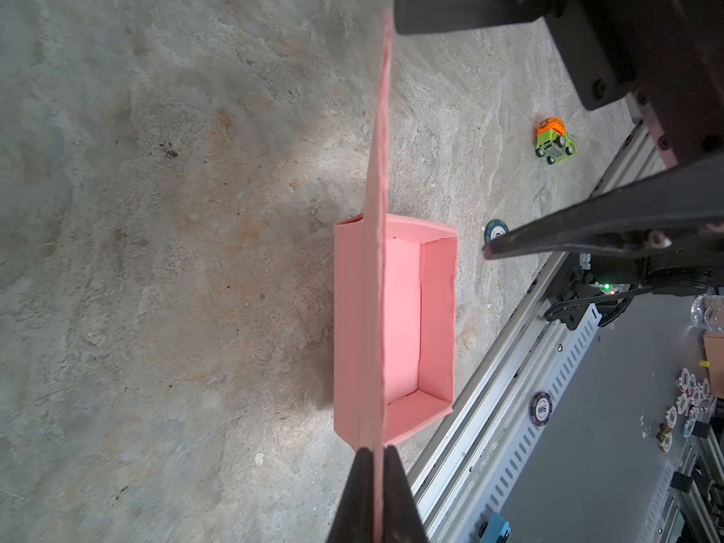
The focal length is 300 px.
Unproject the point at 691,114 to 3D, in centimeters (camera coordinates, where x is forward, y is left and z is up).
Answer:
(11.0, -12.2, 5.4)

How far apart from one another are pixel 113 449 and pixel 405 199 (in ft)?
0.932

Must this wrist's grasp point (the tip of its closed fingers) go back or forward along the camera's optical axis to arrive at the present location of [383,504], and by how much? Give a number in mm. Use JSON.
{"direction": "back", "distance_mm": 25}

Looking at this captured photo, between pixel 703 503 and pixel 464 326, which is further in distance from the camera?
pixel 703 503

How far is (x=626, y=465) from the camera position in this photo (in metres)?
0.454

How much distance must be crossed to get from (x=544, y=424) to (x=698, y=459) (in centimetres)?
54.7

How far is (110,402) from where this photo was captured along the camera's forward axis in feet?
0.649

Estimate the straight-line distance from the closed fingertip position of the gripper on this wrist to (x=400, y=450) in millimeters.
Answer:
225

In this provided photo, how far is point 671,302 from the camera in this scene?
1.755ft

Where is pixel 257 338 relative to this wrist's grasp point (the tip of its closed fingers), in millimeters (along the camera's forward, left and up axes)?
(146, 84, 7)

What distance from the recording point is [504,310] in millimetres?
355

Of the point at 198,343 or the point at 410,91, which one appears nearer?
the point at 198,343

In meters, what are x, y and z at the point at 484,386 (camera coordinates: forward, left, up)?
(0.332, -0.139, -0.123)

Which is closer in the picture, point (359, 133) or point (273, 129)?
point (273, 129)

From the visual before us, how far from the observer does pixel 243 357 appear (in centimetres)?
23.2

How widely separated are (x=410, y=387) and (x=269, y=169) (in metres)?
0.211

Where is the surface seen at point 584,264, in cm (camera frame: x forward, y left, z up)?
(39.9, -30.3, 0.8)

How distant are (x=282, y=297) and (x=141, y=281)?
0.091m

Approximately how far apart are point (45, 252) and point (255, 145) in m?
0.142

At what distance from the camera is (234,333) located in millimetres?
230

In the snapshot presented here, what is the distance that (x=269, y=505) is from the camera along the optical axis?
0.768ft

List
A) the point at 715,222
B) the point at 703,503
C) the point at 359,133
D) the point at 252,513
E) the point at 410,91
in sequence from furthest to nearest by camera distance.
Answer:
the point at 703,503, the point at 410,91, the point at 359,133, the point at 252,513, the point at 715,222

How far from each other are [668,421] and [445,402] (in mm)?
577

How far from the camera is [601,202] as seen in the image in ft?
0.285

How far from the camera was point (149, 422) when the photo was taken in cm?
20.5

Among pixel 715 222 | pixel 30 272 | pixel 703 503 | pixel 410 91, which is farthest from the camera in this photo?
pixel 703 503

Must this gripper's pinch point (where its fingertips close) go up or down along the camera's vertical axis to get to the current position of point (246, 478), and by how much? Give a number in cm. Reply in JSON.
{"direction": "down", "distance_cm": 9.2}
